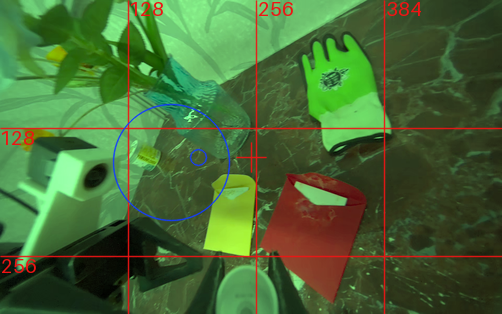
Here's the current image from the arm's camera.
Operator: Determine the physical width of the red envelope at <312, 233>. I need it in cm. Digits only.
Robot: 11.0
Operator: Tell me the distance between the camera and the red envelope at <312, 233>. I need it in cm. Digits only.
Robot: 22.9
